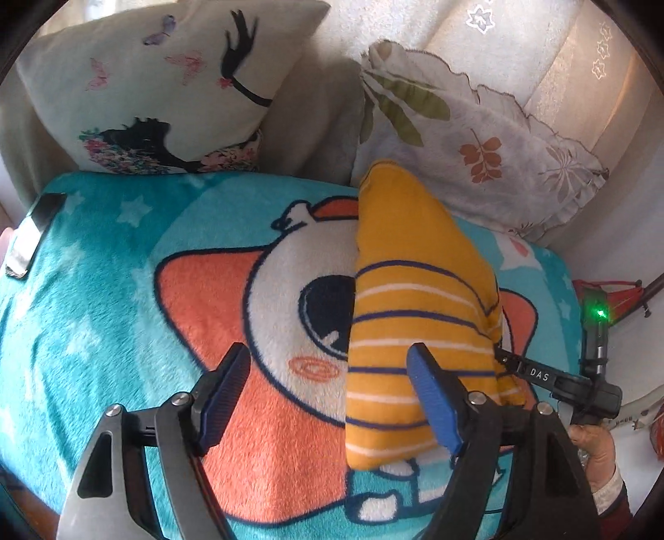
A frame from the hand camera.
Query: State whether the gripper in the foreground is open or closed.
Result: The gripper is open, with a wide gap between its two jaws.
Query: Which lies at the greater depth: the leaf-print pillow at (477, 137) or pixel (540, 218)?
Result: I think pixel (540, 218).
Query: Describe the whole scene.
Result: A folded mustard-yellow garment with navy and white stripes lies on a turquoise blanket printed with a large cartoon character and stars. Two printed pillows rest at the back against pale curtains, and a phone lies near the left edge. The jaws of a gripper reach in from the bottom, while a hand and another black device with a green light are visible on the right.
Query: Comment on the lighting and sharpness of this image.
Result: The scene is lit well enough to see everything clearly, though the image is slightly soft in its fine detail.
